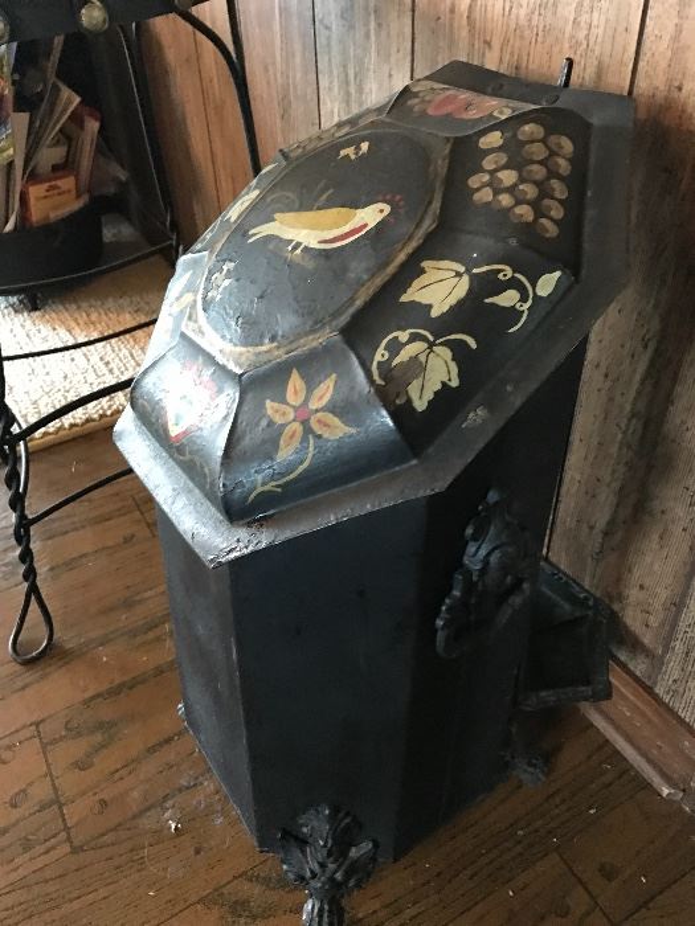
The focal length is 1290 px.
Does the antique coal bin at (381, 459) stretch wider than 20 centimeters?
yes

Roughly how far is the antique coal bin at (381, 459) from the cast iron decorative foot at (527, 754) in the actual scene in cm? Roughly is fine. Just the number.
42

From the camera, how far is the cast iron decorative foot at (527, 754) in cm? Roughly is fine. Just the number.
108

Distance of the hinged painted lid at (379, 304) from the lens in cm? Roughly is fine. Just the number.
79

